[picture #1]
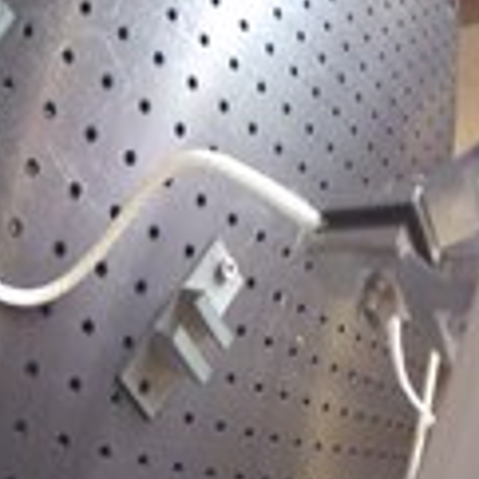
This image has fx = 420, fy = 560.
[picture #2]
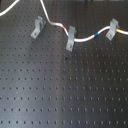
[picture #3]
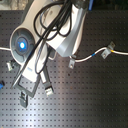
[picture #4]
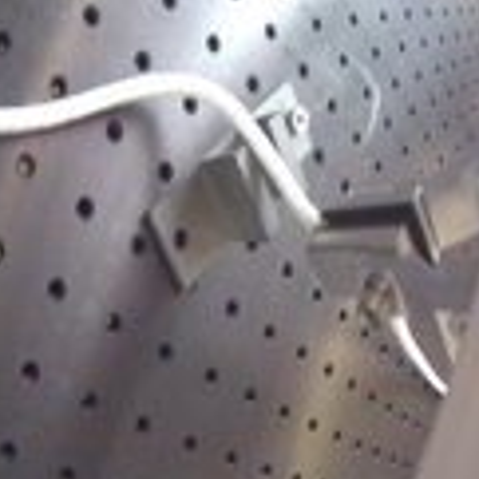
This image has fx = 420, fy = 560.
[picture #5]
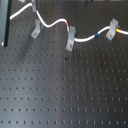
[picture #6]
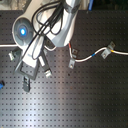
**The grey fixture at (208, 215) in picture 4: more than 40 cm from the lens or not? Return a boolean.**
False

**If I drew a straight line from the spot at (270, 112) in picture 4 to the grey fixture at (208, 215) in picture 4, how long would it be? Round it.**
Approximately 4 cm.

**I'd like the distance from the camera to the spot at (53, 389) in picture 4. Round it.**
Approximately 14 cm.

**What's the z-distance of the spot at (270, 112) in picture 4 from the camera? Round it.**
Approximately 16 cm.

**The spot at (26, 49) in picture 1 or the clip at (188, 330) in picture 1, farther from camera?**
The clip at (188, 330) in picture 1.

